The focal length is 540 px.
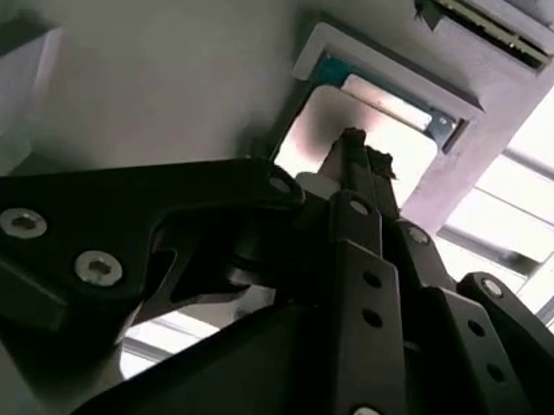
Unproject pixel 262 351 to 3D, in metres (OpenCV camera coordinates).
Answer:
(-0.002, 0.020, 0.076)

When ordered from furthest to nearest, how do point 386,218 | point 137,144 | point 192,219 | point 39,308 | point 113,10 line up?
point 137,144 > point 113,10 > point 386,218 > point 192,219 > point 39,308

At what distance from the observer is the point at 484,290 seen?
0.11m

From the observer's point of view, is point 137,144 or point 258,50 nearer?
point 258,50

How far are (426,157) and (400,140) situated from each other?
10 millimetres

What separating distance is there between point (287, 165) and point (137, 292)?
0.10 m

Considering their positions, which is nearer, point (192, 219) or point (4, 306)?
point (4, 306)

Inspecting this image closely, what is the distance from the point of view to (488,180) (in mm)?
186

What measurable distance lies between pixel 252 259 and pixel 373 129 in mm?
69

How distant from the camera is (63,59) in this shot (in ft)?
0.56

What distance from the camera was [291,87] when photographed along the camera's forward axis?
16.9 cm

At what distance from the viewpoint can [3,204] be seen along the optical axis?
78mm

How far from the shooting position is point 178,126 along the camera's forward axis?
0.18m

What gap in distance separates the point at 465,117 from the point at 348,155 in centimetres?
3.8

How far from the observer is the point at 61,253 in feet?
0.24

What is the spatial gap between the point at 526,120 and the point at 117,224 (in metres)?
0.14

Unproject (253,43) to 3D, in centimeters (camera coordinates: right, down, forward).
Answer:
(-0.7, -5.0, 16.3)

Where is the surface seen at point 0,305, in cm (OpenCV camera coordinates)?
(-3.6, 1.3, 7.2)

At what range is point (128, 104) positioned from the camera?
0.18m

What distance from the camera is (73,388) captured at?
0.227ft

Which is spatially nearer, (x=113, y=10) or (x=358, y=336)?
(x=358, y=336)

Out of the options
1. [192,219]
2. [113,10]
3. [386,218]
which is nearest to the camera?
[192,219]

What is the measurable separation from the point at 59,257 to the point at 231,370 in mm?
28
